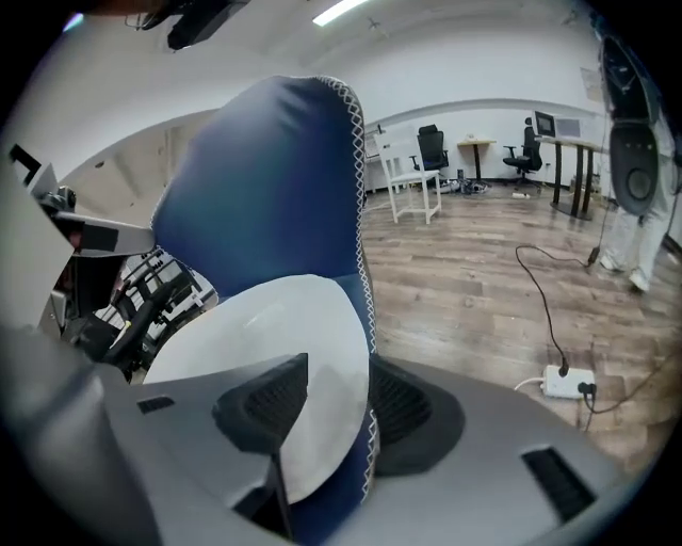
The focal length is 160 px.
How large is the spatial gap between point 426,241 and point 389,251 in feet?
0.897

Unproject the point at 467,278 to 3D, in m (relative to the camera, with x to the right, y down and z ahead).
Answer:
(0.597, 0.022, 0.644)

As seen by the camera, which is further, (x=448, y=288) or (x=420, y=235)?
(x=420, y=235)

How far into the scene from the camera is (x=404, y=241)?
3.691 feet

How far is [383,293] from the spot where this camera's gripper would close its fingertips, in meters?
0.690

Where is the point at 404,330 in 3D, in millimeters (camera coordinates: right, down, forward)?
(240, 212, 567)

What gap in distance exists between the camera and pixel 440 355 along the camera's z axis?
43.9 cm

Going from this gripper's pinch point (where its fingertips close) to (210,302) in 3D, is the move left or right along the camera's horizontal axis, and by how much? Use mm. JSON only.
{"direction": "left", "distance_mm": 1322}

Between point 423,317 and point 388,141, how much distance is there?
1301 mm

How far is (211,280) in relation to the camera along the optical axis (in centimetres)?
28.8

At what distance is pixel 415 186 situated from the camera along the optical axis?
269.9 centimetres

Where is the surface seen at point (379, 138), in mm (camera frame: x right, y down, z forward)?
(312, -1094, 1043)

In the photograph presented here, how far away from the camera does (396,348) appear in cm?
51.7

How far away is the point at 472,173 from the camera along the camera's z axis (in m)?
2.011

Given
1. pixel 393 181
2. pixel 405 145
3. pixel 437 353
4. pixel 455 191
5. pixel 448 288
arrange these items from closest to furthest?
pixel 437 353, pixel 448 288, pixel 405 145, pixel 393 181, pixel 455 191

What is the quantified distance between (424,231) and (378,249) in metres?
0.404

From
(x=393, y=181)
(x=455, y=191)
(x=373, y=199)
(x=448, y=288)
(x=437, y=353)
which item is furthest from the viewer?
(x=373, y=199)

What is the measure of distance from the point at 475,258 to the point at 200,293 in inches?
94.26

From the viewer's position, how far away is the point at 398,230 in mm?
1310

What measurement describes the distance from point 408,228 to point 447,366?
114.1cm

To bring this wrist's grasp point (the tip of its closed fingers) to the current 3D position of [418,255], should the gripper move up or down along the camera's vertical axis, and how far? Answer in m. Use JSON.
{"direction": "up", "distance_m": 0.169}

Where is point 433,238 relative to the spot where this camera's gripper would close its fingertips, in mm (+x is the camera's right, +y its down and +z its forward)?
(661, -307, 926)

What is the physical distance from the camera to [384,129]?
2.341m

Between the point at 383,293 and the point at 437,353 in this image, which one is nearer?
the point at 437,353

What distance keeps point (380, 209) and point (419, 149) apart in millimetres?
1085

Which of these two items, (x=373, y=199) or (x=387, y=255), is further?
(x=373, y=199)

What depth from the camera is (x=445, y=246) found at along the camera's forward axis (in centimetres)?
90.2
